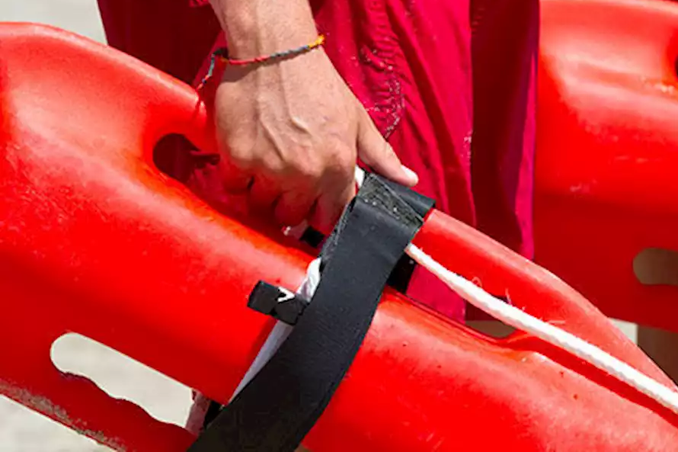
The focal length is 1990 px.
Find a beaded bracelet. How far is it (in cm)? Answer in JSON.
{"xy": [257, 59], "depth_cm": 129.2}
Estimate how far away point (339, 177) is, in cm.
132.1
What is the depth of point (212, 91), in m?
1.35
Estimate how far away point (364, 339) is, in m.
1.33
